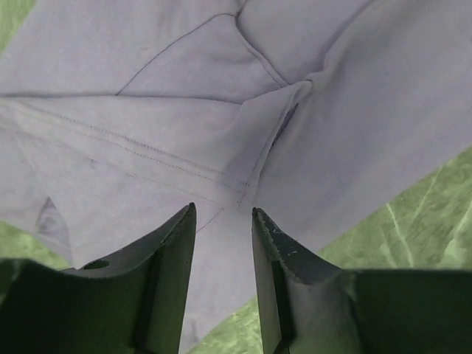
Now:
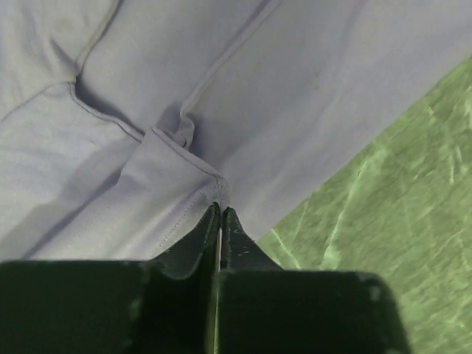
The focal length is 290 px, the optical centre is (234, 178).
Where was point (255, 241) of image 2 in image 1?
[367, 215]
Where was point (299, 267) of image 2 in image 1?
[411, 262]
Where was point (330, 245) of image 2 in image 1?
[455, 239]
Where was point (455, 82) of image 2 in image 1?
out of view
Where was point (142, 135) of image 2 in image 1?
[280, 77]
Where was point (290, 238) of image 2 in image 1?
[408, 221]
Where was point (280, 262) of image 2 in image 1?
[390, 251]
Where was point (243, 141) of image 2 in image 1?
[380, 93]
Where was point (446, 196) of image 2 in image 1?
out of view
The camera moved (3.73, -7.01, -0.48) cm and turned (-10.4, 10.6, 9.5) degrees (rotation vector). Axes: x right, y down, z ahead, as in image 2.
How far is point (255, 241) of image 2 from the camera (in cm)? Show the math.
Same point in image 1: (367, 215)
Lens distortion: small
Corrected for the turn = (367, 215) rotated by (10.4, -10.6, -9.5) degrees = (306, 145)
Shift in y = 145 - 241 = -96 px
Pixels from centre = 145 - 178 = -33 px
Depth = (focal length * move down - pixels from centre * move ahead) / shift = (290 * (-7.01) - (-33) * (-0.48)) / (-96) = (-2032.9 - 15.84) / (-96) = -2048.74 / (-96) = 21.3 cm
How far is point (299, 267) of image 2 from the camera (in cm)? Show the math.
Same point in image 1: (411, 262)
Lens distortion: small
Corrected for the turn = (411, 262) rotated by (10.4, -10.6, -9.5) degrees = (347, 180)
Shift in y = 180 - 267 = -87 px
Pixels from centre = 180 - 178 = 2 px
Depth = (focal length * move down - pixels from centre * move ahead) / shift = (290 * (-7.01) - 2 * (-0.48)) / (-87) = (-2032.9 - (-0.96)) / (-87) = -2031.94 / (-87) = 23.4 cm
